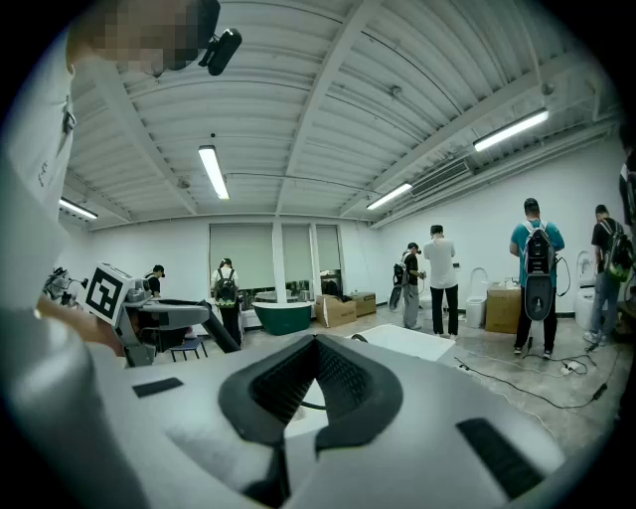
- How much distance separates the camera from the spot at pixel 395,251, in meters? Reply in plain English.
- In camera coordinates, the spot at pixel 395,251 has a depth of 4.053 m.
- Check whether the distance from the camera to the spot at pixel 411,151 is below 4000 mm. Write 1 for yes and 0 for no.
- 1
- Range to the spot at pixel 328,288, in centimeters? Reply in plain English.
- The camera sees the spot at pixel 328,288 at a depth of 383.0 cm.
